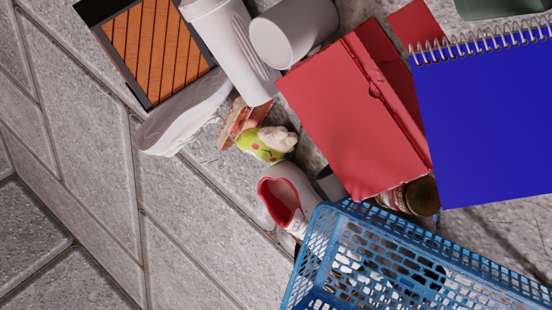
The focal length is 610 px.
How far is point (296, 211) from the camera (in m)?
1.01
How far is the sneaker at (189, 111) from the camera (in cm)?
108.9
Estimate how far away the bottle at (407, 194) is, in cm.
85.3
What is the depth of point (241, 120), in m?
1.06
